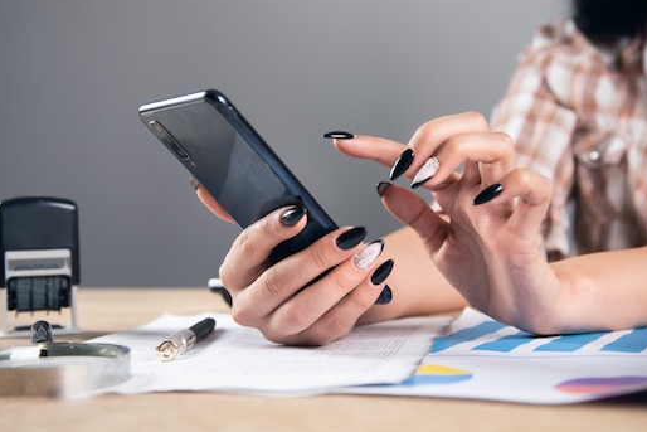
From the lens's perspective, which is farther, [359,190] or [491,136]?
[359,190]

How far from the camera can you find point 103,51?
236cm

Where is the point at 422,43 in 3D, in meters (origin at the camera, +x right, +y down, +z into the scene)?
(0.28, -0.48, 2.21)

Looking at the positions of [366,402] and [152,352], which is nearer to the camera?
[366,402]

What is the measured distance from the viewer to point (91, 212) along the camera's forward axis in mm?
2379

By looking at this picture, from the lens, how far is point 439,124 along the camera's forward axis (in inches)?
26.7

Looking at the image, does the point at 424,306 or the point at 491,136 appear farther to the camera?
the point at 424,306

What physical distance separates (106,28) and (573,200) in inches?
60.7

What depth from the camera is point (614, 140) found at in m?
1.30

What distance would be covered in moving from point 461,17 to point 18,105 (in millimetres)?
1345

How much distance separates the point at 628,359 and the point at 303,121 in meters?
1.73

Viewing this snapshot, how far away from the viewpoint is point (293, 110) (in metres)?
2.27

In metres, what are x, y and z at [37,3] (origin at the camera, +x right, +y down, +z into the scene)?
(-0.86, -0.64, 2.40)

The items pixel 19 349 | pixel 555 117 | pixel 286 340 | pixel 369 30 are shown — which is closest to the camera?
pixel 19 349

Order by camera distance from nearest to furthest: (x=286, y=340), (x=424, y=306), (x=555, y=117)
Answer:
(x=286, y=340), (x=424, y=306), (x=555, y=117)

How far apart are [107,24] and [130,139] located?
0.35m

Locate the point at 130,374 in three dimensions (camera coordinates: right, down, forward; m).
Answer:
(-0.14, 0.12, 0.59)

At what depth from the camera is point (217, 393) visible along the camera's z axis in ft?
1.76

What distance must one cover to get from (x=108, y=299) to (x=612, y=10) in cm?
97

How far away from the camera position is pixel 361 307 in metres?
0.73

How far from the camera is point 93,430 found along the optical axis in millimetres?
450

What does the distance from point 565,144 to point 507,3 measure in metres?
0.97

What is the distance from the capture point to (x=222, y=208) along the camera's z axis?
32.3 inches
